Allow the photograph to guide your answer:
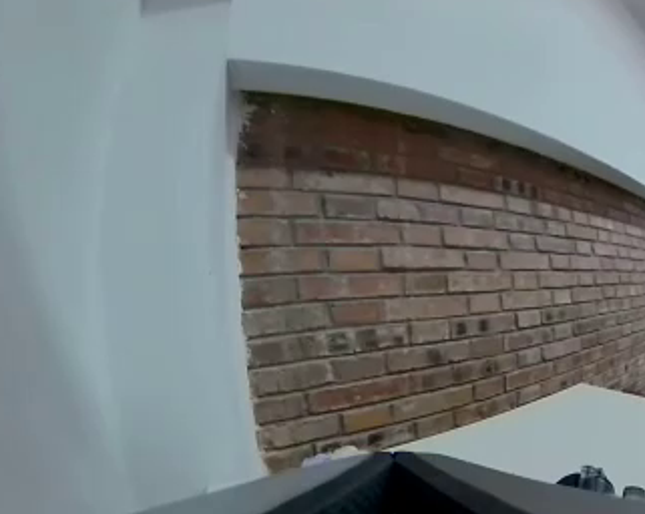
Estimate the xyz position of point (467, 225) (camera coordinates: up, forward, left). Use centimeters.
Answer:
(9.2, 74.3, -37.7)

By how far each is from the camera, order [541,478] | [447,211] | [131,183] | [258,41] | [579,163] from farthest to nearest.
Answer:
[579,163], [447,211], [258,41], [131,183], [541,478]

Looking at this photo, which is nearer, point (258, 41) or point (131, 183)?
point (131, 183)

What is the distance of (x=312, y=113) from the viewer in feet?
2.251

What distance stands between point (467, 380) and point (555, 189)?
749 millimetres

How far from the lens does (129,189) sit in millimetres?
384

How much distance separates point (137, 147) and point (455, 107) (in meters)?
0.621

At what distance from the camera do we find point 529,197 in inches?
32.30

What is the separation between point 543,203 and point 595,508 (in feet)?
3.483

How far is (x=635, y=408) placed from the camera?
32.9 centimetres

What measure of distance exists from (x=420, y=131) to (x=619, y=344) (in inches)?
48.16

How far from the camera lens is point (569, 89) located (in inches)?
29.55

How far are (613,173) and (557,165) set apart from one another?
249mm

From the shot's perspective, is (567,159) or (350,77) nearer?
(350,77)

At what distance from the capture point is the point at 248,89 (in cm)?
59.3

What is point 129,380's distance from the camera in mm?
344

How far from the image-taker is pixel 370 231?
2.211 feet

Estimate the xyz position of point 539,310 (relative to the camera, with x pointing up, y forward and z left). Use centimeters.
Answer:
(-15.0, 76.5, -66.3)

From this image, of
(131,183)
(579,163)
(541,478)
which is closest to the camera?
(541,478)

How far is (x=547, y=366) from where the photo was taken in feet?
2.439

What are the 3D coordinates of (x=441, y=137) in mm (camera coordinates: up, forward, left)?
(334, 764, -306)

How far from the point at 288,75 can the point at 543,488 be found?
2.156ft
